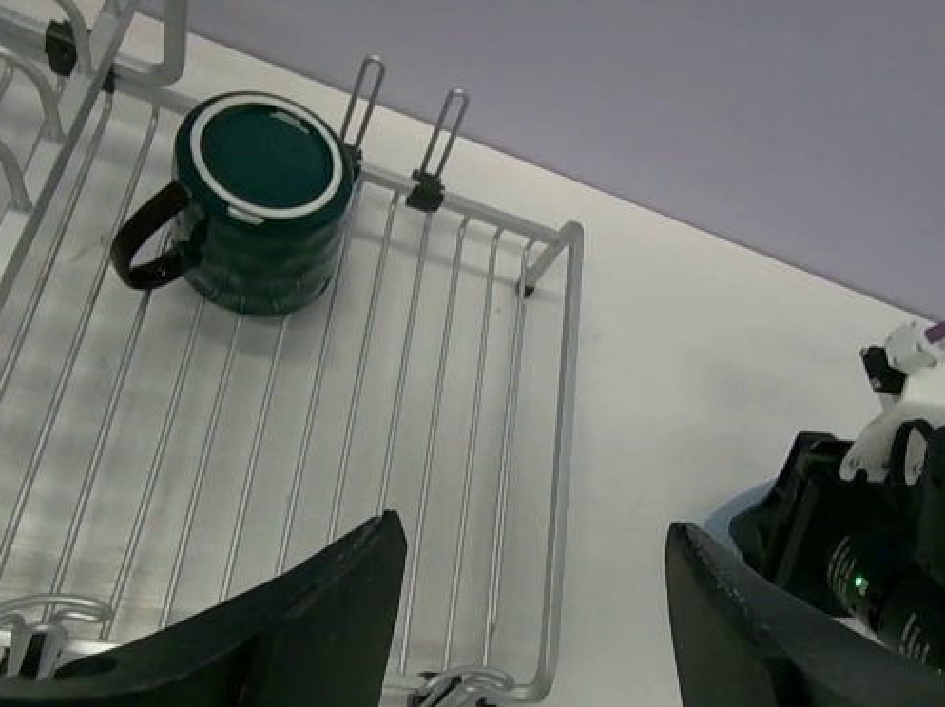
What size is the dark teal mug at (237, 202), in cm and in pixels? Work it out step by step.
True span ≈ 11.1 cm
Endpoints: (214, 303), (263, 94)
Span in the image = √((263 − 214)² + (303 − 94)²) = 215 px
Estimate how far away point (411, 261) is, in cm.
52.8
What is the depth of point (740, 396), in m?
0.635
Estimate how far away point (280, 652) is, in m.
0.087
